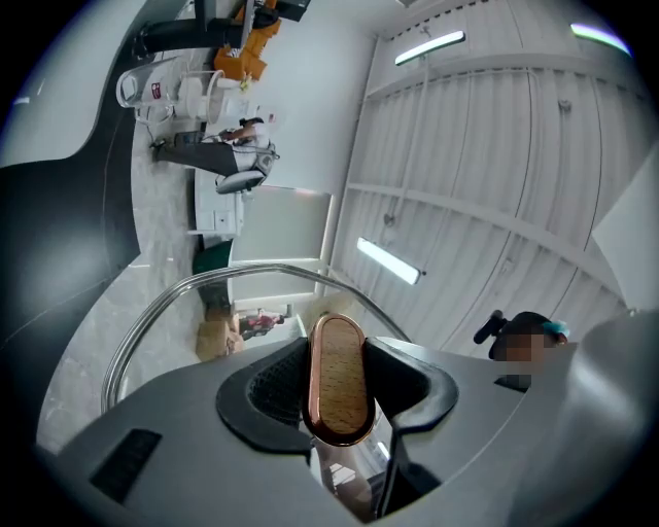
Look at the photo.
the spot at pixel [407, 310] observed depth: 2.09 m
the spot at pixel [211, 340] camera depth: 1.85 m
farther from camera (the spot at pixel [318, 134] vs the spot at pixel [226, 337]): the spot at pixel [318, 134]
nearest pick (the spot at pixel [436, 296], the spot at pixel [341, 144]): the spot at pixel [436, 296]
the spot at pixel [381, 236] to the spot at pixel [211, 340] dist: 3.12 m
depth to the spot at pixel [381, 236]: 2.48 m
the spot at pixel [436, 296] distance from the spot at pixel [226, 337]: 3.06 m
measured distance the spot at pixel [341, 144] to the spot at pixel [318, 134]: 0.50 m
